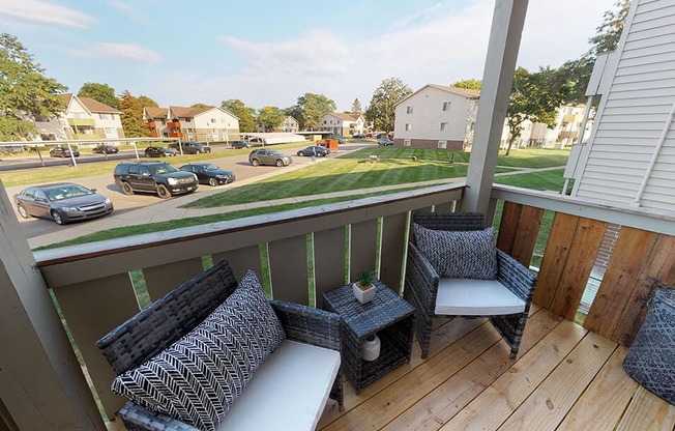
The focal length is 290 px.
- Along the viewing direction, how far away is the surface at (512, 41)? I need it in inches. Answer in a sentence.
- Looking through the camera, the surface at (512, 41) is about 60.3 inches away.
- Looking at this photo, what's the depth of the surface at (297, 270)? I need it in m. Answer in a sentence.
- The estimated depth of the surface at (297, 270) from the camera is 1.487 meters.
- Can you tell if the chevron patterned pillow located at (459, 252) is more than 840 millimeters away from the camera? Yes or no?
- yes
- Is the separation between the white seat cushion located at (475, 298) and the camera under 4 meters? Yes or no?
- yes
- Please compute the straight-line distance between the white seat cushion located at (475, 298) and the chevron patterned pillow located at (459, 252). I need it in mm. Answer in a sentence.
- The distance of the white seat cushion located at (475, 298) from the chevron patterned pillow located at (459, 252) is about 259 millimeters.
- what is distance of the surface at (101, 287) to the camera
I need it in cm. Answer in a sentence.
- From the lens, the surface at (101, 287) is about 112.6 centimeters away.
